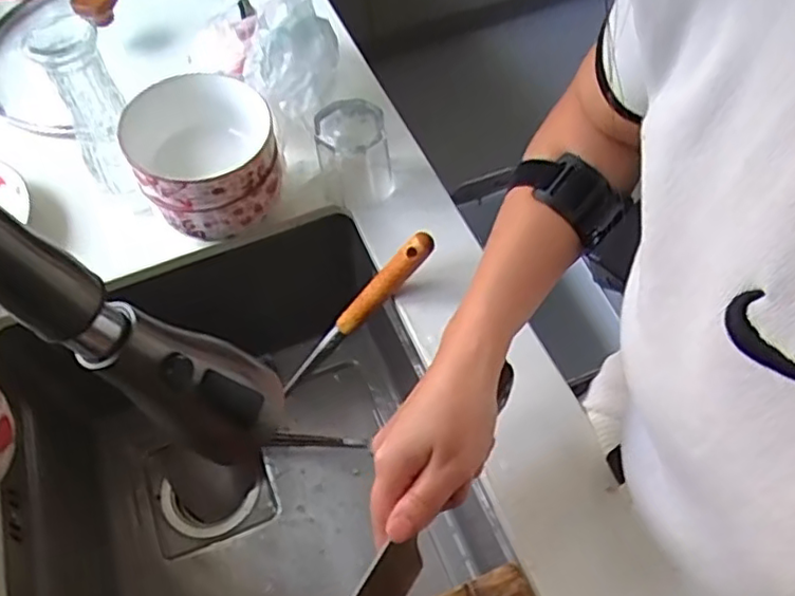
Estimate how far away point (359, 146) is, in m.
0.612
